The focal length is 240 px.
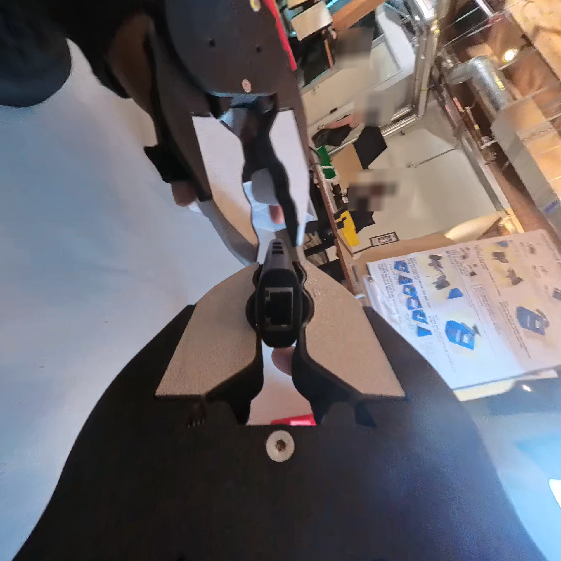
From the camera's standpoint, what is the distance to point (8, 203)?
0.469ft

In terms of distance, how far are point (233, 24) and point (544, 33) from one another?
420.4cm

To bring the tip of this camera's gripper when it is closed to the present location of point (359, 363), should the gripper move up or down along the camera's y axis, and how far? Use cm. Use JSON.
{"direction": "down", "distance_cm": 3.3}

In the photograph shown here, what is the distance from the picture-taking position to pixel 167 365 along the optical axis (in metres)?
0.071

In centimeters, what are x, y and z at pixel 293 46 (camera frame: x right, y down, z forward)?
(14.5, -266.9, 268.6)

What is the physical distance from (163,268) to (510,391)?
5765mm

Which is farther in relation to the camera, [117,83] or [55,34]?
[55,34]

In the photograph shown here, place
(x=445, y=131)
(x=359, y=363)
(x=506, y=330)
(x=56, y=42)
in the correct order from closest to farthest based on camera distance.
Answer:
(x=359, y=363) → (x=56, y=42) → (x=506, y=330) → (x=445, y=131)

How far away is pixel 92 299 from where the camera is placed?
16.7cm

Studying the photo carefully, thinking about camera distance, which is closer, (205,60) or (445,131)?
(205,60)

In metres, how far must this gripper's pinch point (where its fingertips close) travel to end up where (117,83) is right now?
0.161

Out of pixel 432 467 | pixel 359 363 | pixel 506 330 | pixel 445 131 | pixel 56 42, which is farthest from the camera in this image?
pixel 445 131

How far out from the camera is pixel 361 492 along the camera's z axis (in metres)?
0.043

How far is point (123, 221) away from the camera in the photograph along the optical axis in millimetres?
209

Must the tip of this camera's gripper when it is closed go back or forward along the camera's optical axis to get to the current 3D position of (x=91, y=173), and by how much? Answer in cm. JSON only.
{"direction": "forward", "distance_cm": 5.1}

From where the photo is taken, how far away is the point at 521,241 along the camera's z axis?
54.4cm

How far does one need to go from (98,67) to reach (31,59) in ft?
0.186

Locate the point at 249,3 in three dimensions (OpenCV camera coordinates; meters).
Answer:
(-0.017, -0.150, 0.127)

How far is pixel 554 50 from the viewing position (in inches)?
91.04

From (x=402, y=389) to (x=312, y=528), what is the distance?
3.9cm

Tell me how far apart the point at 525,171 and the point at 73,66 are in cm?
384.2

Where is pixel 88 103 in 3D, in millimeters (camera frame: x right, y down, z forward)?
(-175, -162, 215)

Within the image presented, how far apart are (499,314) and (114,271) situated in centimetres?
66.7

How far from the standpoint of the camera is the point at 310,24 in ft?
6.801

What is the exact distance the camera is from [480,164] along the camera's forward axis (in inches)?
150.44

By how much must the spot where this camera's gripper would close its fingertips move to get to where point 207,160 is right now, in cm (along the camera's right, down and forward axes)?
(-4.0, -5.8, -1.5)

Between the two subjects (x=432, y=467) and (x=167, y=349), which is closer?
(x=432, y=467)
